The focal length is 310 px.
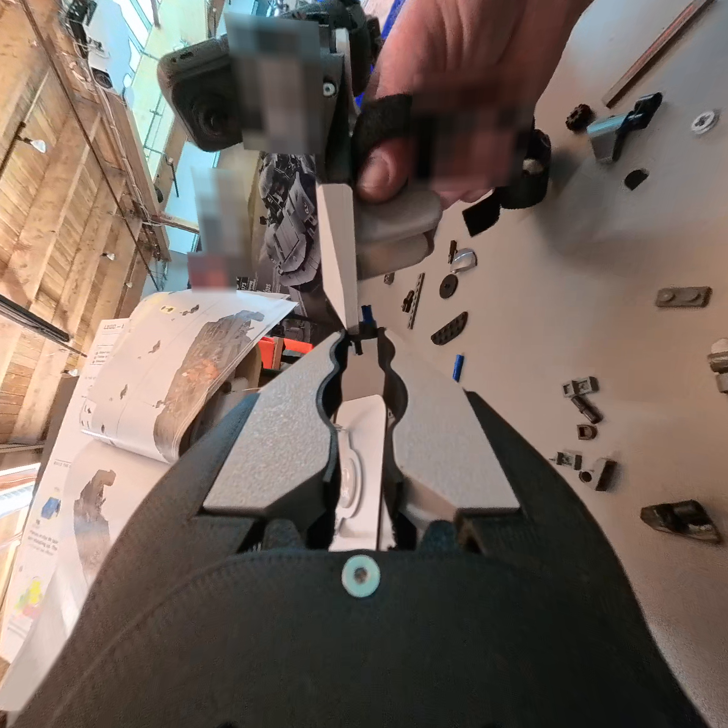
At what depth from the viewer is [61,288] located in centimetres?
456.8

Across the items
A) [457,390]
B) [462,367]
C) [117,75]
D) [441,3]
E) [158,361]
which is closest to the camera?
[457,390]

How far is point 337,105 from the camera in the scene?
0.428 ft

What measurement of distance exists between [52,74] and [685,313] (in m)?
6.081

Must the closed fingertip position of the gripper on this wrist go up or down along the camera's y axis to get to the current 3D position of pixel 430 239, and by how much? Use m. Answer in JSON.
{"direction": "up", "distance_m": 0.059}

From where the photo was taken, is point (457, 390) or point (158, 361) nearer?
point (457, 390)

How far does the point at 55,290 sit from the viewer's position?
445.2 cm

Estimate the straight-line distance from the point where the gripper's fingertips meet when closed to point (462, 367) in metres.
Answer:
0.137

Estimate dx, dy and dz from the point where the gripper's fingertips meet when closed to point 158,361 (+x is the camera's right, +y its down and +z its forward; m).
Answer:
(-0.231, 0.012, 0.191)

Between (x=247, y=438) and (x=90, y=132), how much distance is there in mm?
6286

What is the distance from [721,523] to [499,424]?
110 millimetres

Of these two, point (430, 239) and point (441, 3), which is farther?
point (430, 239)

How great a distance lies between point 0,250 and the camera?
3.376 meters

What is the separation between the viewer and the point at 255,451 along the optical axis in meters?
0.075

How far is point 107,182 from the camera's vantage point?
4605 mm

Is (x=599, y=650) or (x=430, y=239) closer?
(x=599, y=650)

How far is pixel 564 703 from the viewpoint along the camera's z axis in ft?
0.123

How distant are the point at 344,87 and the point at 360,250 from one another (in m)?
0.068

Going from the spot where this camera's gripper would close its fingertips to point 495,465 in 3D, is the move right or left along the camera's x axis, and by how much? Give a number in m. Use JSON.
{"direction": "right", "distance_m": 0.031}

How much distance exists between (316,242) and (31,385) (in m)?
5.832

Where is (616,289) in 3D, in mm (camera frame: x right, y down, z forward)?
(133, -39, 161)

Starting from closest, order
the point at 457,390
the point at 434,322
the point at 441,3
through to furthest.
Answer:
the point at 457,390 < the point at 441,3 < the point at 434,322

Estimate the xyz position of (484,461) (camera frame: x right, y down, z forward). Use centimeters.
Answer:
(2.9, 2.3, 7.2)

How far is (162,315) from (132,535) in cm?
41.0

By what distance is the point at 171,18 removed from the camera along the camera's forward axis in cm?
466.8

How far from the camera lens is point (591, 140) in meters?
0.177

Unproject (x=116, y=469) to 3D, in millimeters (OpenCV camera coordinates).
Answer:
(-261, 111, 322)
